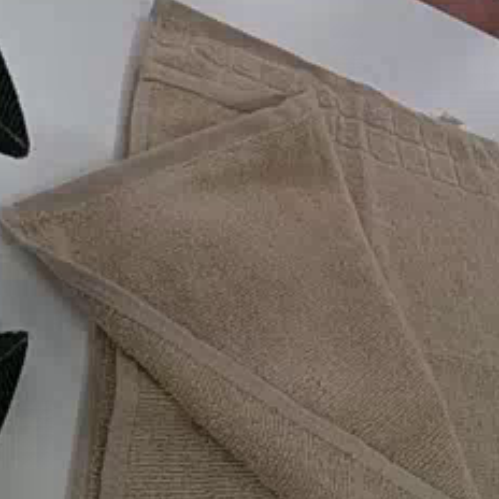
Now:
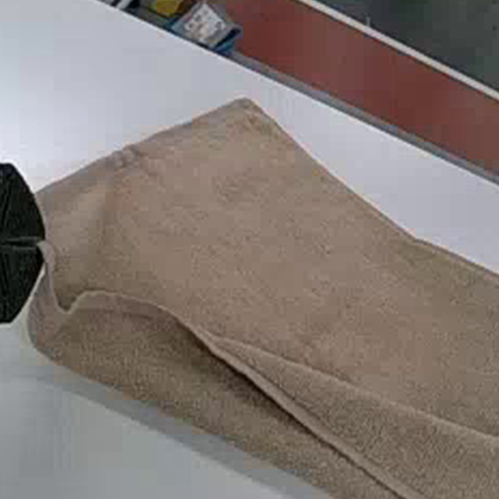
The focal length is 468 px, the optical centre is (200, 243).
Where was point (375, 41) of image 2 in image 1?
out of view
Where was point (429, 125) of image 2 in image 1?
out of view
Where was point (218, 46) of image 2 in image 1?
out of view
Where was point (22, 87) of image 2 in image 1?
out of view
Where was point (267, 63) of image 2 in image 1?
out of view
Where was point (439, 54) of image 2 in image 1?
out of view
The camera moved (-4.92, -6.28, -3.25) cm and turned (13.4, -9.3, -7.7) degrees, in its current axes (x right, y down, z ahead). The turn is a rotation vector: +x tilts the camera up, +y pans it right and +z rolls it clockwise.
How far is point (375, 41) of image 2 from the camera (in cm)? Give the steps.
In image 1: out of view, so can't triangulate
Depth by eye ≈ 265.2 cm
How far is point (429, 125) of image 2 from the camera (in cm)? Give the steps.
In image 1: out of view, so can't triangulate
Depth by eye ≈ 228.2 cm
